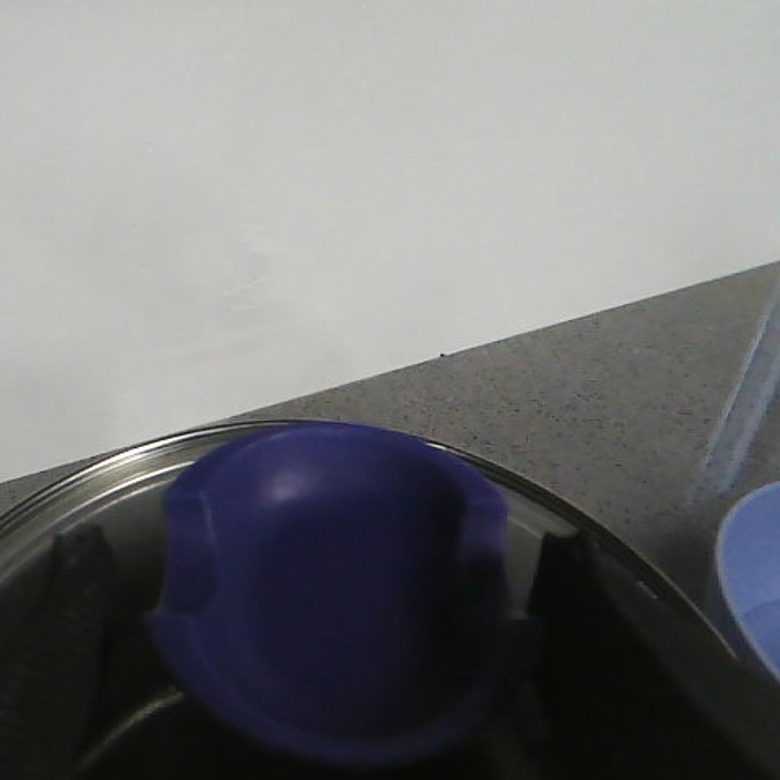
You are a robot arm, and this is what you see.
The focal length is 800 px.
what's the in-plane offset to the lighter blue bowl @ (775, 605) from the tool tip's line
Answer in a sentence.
In the wrist camera view, aligning the jaws with the lighter blue bowl takes a move of 190 millimetres right and 144 millimetres down.
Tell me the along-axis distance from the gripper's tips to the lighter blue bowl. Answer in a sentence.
Along where the gripper points, the separation between its tips and the lighter blue bowl is 181 millimetres.
